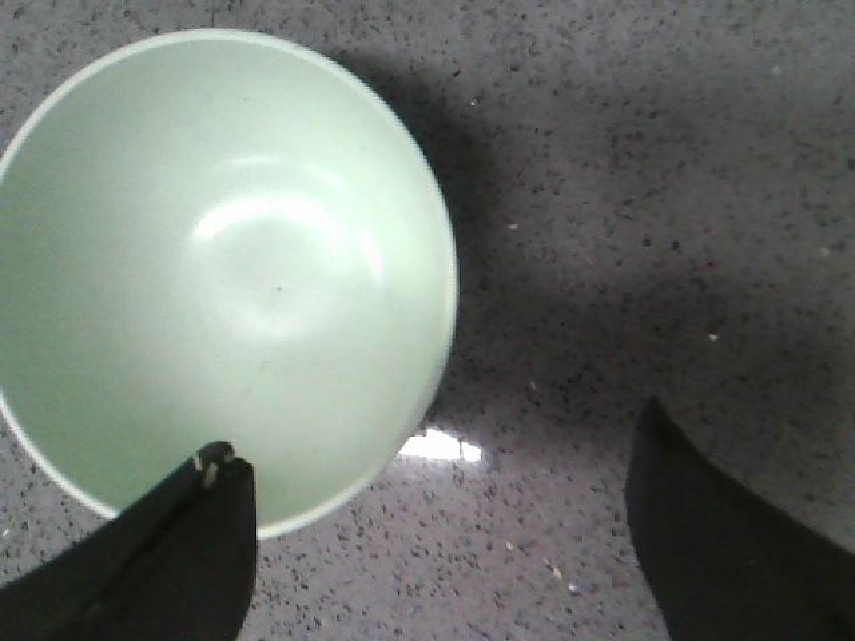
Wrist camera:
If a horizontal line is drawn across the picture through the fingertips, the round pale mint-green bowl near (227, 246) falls above it.
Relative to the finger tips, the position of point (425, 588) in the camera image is lower.
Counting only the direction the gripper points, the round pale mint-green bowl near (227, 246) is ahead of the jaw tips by 0.13 m.
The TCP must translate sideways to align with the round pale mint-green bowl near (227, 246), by 0.07 m to the left.
